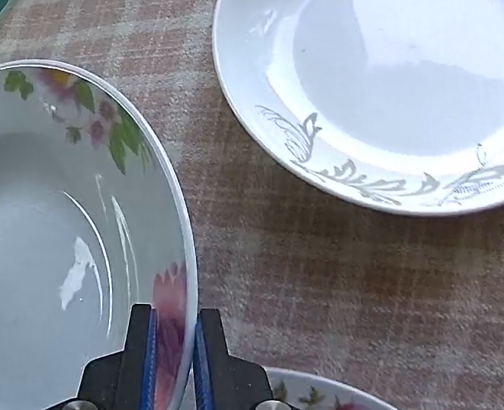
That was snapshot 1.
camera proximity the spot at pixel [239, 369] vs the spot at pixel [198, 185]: the spot at pixel [239, 369]
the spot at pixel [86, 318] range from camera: 0.154 meters
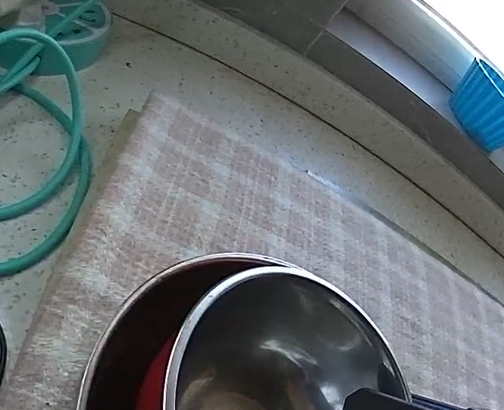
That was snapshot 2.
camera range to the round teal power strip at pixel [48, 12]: 0.330 meters
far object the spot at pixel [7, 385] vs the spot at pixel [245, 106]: the spot at pixel [245, 106]
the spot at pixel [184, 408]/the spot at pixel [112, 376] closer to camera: the spot at pixel [112, 376]
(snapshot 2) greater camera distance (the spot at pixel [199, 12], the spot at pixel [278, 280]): the spot at pixel [199, 12]
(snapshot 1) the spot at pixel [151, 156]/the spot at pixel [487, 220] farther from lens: the spot at pixel [487, 220]
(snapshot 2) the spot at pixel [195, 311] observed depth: 0.131 meters
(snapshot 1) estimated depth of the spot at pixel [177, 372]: 0.115 meters
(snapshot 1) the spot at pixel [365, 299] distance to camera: 0.182 meters
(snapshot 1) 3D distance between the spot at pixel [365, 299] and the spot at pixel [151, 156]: 0.103 meters
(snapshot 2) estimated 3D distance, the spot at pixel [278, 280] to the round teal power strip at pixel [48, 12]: 0.300 meters
